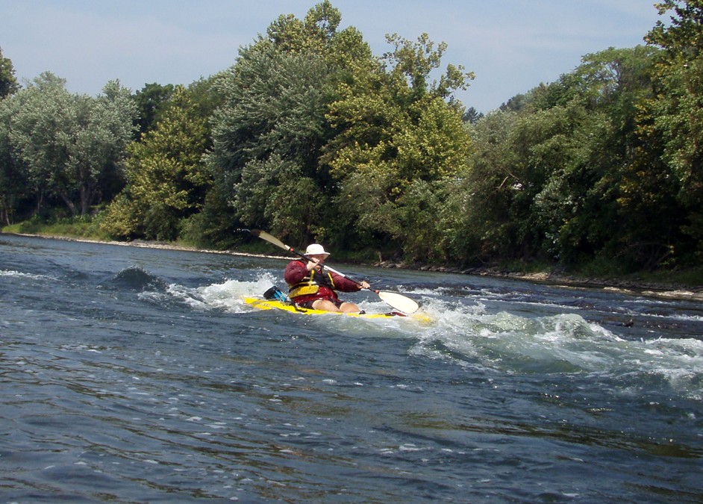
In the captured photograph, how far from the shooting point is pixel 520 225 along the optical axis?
29.2m

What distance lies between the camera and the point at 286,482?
4703 mm

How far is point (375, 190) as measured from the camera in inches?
1366

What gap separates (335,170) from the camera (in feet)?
120

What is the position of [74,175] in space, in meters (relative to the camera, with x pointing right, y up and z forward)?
(-17.71, 4.91, 50.69)

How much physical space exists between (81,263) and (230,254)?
17.7 metres

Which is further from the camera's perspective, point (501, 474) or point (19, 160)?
point (19, 160)

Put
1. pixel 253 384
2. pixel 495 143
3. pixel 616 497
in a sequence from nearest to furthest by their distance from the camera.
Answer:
pixel 616 497 < pixel 253 384 < pixel 495 143

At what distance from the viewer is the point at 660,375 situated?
26.6ft

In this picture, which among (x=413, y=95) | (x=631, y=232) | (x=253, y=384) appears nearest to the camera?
(x=253, y=384)

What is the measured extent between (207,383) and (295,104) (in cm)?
3346

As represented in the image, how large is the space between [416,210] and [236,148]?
39.1 feet

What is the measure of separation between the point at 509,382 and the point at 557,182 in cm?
2062

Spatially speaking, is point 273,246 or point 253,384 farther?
point 273,246

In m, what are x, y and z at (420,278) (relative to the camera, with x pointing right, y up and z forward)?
(2.18, -0.82, 25.03)

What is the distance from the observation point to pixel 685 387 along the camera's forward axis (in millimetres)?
7641

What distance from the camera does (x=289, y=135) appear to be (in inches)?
1522

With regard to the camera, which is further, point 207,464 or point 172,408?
point 172,408

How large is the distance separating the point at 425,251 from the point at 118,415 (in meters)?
27.7

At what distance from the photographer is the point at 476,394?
7184mm

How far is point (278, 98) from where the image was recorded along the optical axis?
39531mm

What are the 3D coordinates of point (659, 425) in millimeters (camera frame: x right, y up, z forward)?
(2468, -1394, 6363)

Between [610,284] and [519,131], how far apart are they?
7.01 m
